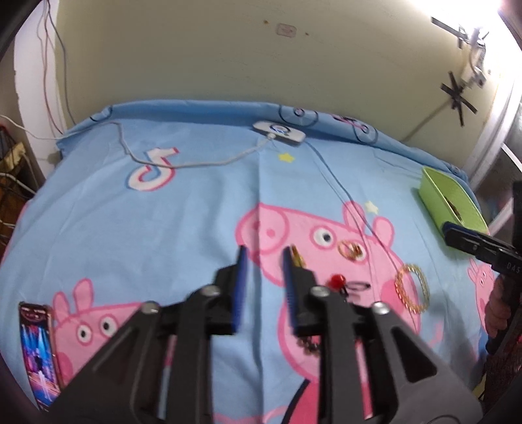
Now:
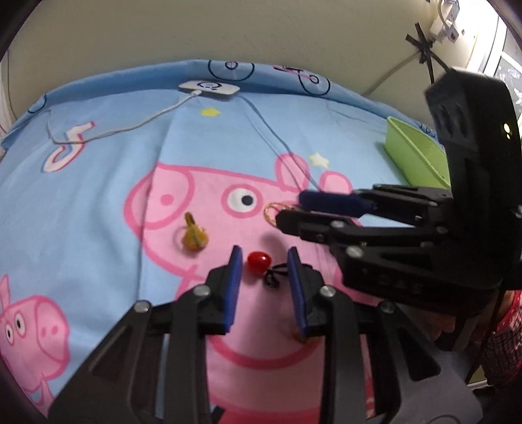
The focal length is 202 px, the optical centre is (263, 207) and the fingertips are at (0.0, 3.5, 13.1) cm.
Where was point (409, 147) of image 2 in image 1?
[437, 194]
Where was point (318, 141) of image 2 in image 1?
[370, 188]
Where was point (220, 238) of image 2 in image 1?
[312, 264]
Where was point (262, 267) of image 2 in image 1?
[340, 284]
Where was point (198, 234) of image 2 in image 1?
[300, 261]
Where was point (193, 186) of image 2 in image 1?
[288, 224]
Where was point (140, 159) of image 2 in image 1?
[240, 196]
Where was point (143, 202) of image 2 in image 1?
[252, 233]
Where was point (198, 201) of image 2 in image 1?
[294, 236]
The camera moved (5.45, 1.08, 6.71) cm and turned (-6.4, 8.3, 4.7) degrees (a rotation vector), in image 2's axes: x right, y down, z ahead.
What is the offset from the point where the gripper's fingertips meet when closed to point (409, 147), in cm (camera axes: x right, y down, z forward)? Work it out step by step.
Match in image 1: (437, 194)
Lens distortion: too large to triangulate
Depth by eye ≈ 22.6 cm
Right of the camera ≈ 21.1 cm
Down from the camera ≈ -8.5 cm
From the fingertips = (right, down, depth) - fingertips = (21.1, -8.5, 22.6) - (0.0, 3.5, 13.1) = (21.1, -12.0, 9.5) cm
Between the fingers? no
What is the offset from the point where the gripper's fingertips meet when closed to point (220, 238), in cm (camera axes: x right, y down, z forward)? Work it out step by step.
Match in image 1: (312, 264)
Lens distortion: too large to triangulate
Depth by eye ≈ 13.8 cm
Right of the camera = (x - centre x) * depth / focal length = (220 - 263) * 13.8 / 202 = -2.9 cm
Down from the camera = (y - centre y) * depth / focal length = (238 - 207) * 13.8 / 202 = 2.1 cm
From the fingertips = (right, down, depth) - fingertips = (-2.9, 2.1, 13.8) - (0.0, 3.5, 13.1) = (-2.9, -1.4, 0.7) cm
Between the fingers? maybe
